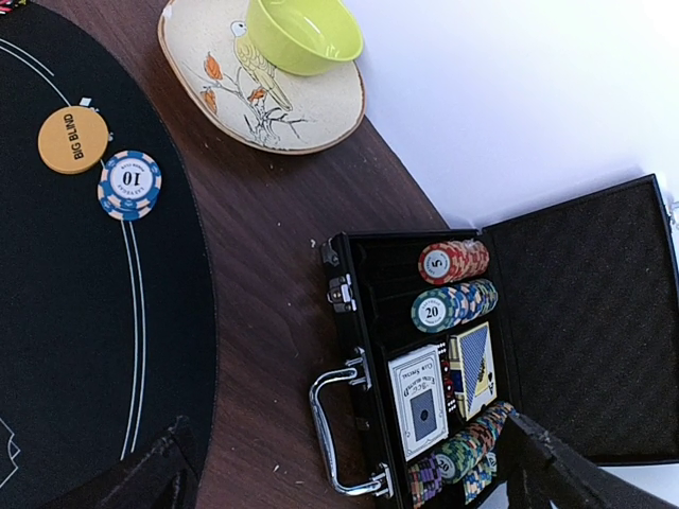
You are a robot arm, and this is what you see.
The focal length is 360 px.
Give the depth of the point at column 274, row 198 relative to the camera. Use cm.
27.2
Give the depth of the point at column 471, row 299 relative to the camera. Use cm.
33.1
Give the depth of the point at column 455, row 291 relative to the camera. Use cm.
33.2
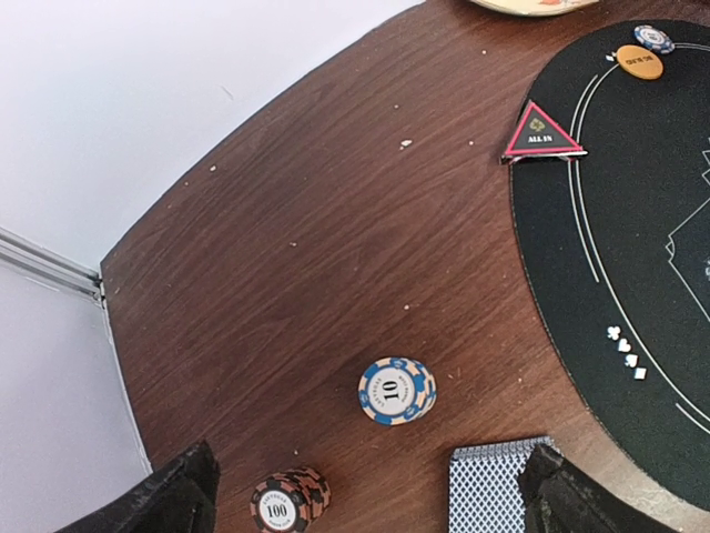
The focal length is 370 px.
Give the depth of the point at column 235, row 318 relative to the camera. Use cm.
29.9
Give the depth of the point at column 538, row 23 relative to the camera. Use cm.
30.7
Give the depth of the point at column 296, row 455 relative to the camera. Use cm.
24.3
